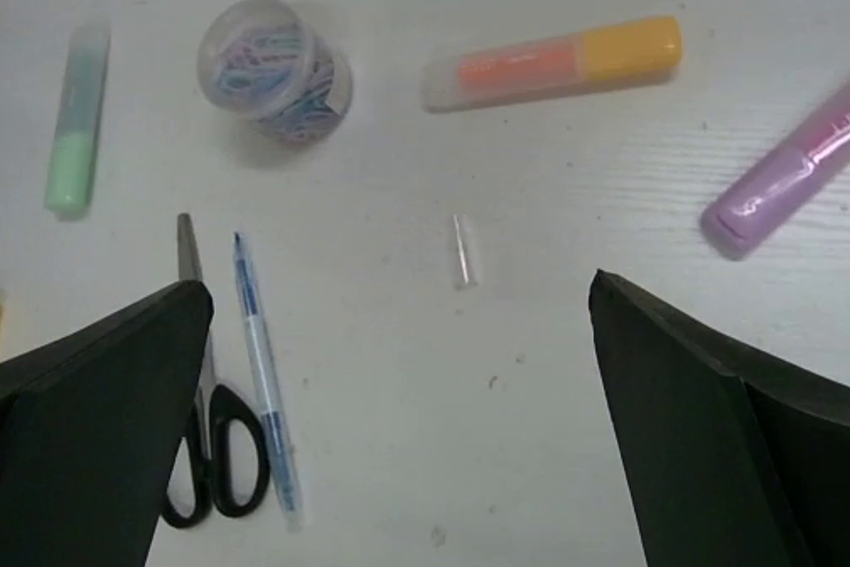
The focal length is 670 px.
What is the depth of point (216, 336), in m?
0.339
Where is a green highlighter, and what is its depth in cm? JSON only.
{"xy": [68, 196], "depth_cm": 37.3}
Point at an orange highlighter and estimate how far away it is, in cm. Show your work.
Location: (629, 53)
Opposite edges: (424, 82), (680, 45)
Size in the image = √((680 - 424)² + (82 - 45)²) = 259 px
Real size ≈ 11.8 cm
Distance = focal length · real size / size in the image = 670 · 11.8 / 259 = 30.5 cm
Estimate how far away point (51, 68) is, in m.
0.423
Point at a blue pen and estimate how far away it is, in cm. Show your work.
Location: (280, 461)
Opposite edges: (235, 233), (295, 529)
Size in the image = √((295 - 235)² + (529 - 233)²) = 302 px
Real size ≈ 14.6 cm
Distance = focal length · real size / size in the image = 670 · 14.6 / 302 = 32.4 cm
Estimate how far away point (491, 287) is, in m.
0.302
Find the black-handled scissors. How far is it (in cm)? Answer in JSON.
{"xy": [218, 407], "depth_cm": 32.5}
